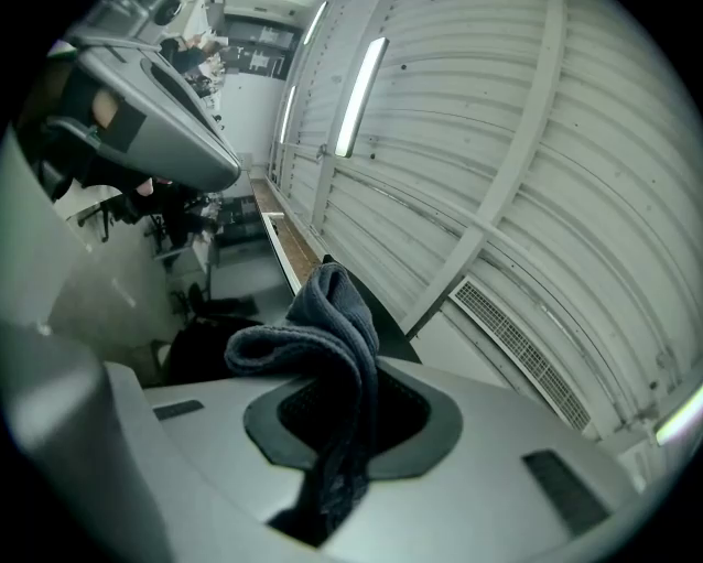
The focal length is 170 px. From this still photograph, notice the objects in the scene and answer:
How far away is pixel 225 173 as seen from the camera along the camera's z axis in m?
0.07

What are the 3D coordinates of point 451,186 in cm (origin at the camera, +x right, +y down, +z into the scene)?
(71.2, -67.7, 97.8)

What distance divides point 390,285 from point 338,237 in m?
1.07

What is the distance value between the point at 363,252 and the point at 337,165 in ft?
4.15

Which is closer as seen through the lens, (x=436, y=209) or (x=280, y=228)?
(x=436, y=209)

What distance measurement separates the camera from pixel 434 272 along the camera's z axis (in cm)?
123.2

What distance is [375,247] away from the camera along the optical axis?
1.73 meters

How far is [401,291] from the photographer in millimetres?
1531

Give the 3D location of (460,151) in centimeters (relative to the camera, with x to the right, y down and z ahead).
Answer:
(75.3, -90.5, 84.1)

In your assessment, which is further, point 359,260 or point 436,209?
point 359,260

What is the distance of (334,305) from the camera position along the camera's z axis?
0.10m

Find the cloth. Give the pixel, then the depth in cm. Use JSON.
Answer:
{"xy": [330, 339], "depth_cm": 8.3}

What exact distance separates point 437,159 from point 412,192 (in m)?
0.33

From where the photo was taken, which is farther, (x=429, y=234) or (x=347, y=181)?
(x=347, y=181)

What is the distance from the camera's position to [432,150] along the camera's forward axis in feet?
3.26

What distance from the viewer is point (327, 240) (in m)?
2.51

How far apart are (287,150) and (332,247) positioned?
2.74m

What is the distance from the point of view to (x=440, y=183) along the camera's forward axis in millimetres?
1036
